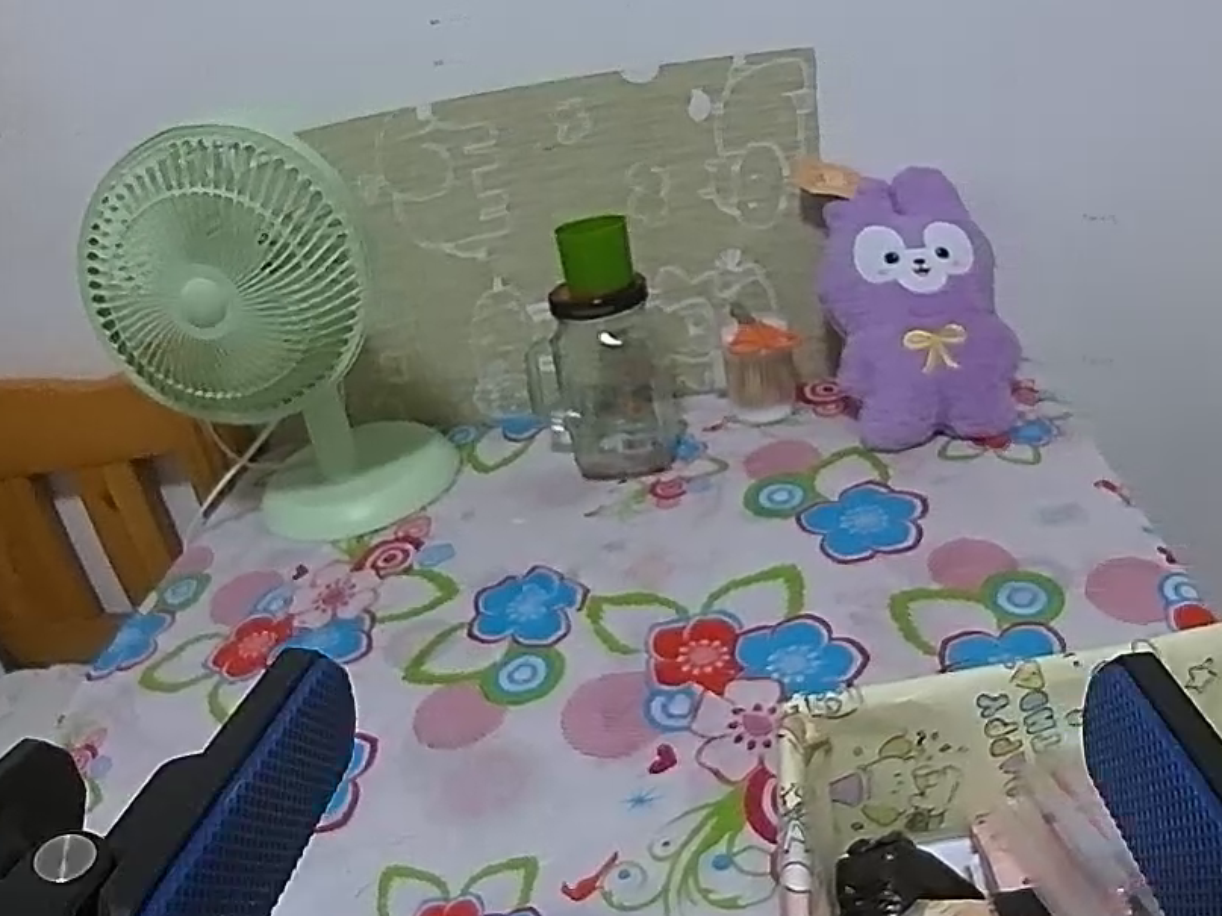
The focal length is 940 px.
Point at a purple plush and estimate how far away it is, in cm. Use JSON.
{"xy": [904, 282], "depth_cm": 67.1}
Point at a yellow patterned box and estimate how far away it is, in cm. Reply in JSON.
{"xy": [930, 753], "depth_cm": 31.9}
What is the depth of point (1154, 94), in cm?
71.7
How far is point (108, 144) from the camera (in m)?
0.707
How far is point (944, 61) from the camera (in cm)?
70.9
